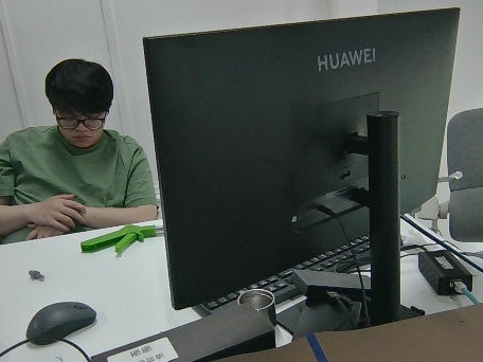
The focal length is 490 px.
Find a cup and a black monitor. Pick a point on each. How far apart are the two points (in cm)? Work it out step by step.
Cup: at (261, 299), depth ≈ 75.7 cm
Black monitor: at (258, 107), depth ≈ 55.8 cm
Gap in the image plane ≈ 26.3 cm
Depth gap = 75.7 - 55.8 = 19.9 cm
Straight-line distance = √(gap in the image plane² + depth gap²) = √(26.3² + 19.9²) = 33.0 cm
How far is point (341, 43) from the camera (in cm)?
60.8
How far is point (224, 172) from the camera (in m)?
0.56
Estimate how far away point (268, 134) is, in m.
0.58
